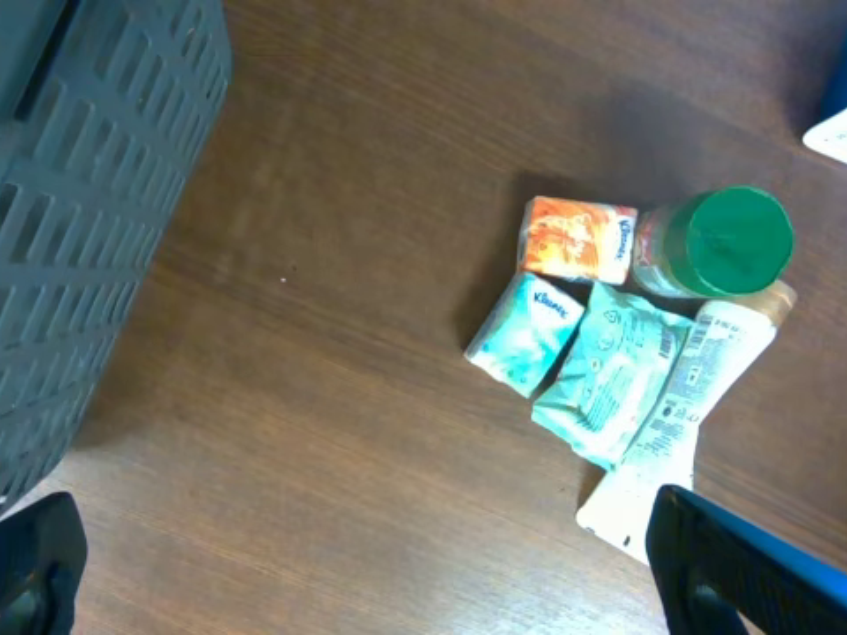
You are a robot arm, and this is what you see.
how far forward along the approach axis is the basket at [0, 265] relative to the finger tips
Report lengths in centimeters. That'd be 11.5 centimeters.
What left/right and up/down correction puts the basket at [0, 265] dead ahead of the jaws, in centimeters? The offset is 12.8 centimeters to the left and 0.2 centimeters up.
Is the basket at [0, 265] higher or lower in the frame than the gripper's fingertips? The basket at [0, 265] is higher in the frame.
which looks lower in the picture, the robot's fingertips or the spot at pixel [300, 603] In the picture, the spot at pixel [300, 603] appears lower than the robot's fingertips.
